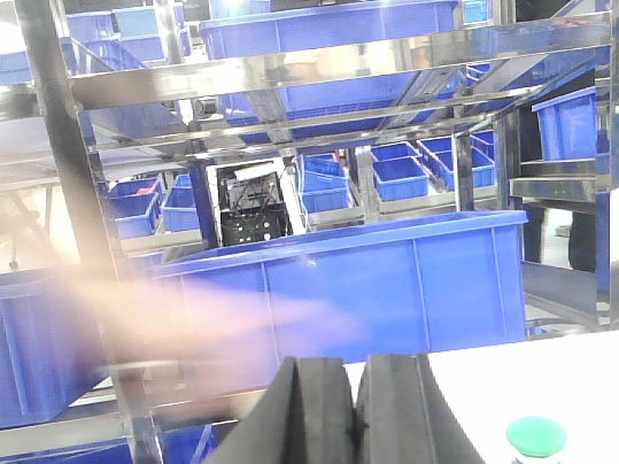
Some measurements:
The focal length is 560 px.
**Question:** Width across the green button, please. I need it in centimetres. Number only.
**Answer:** 3.6

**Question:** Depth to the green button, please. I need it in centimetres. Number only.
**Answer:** 35.2

